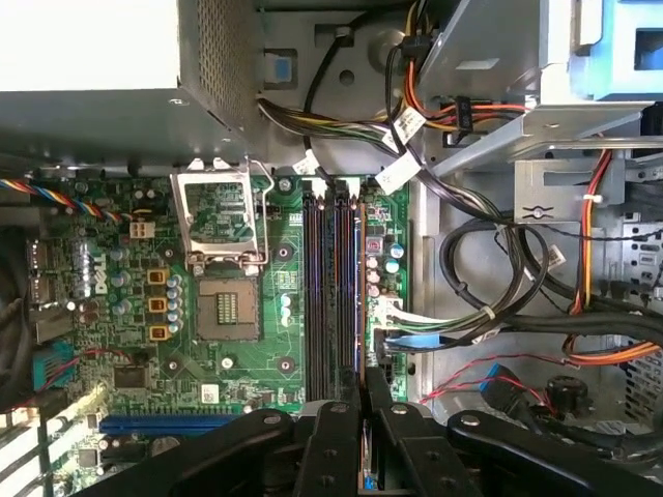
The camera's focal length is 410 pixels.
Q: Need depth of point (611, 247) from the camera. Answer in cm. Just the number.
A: 27.6
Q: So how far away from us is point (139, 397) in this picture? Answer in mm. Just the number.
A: 275
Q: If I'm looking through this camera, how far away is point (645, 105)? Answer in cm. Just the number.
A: 12.0
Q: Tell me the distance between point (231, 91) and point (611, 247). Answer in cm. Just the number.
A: 26.3
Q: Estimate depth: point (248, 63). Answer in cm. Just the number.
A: 21.8
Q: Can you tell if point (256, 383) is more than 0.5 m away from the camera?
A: No.
